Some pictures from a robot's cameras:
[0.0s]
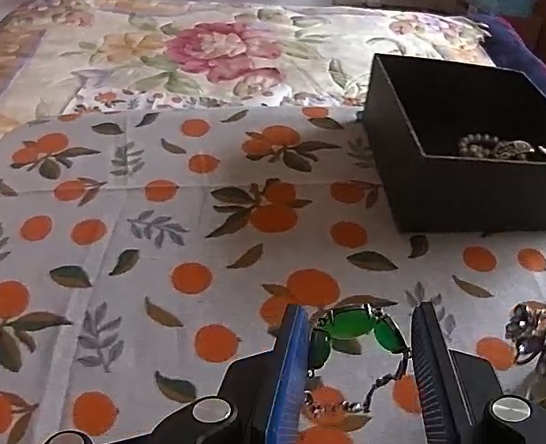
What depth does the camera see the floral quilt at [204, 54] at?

104.6 cm

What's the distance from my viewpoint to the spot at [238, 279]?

25.0 cm

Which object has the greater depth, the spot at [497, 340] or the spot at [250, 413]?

The spot at [497, 340]

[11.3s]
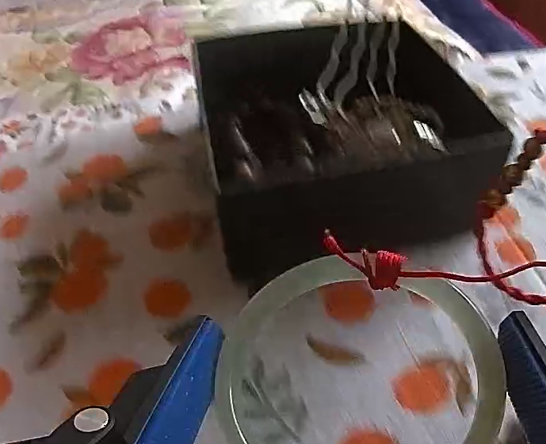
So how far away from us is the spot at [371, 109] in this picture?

25.9 cm

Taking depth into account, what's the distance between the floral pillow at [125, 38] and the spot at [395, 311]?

98.2 cm

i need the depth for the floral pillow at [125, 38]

99.0 cm

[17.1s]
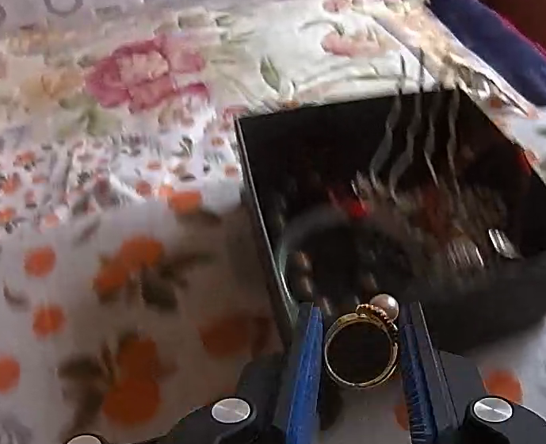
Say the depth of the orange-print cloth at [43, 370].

21.0 cm

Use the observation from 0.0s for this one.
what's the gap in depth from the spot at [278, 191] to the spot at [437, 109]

4.9 cm

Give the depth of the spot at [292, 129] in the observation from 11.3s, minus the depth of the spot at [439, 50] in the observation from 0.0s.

-90.6 cm

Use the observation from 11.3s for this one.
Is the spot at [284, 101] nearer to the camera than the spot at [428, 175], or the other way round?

The spot at [428, 175]

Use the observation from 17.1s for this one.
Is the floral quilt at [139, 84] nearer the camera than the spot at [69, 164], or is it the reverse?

The spot at [69, 164]

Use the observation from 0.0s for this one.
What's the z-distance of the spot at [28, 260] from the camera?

24.9 cm

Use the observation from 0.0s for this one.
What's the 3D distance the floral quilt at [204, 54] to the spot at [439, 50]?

60.8 cm

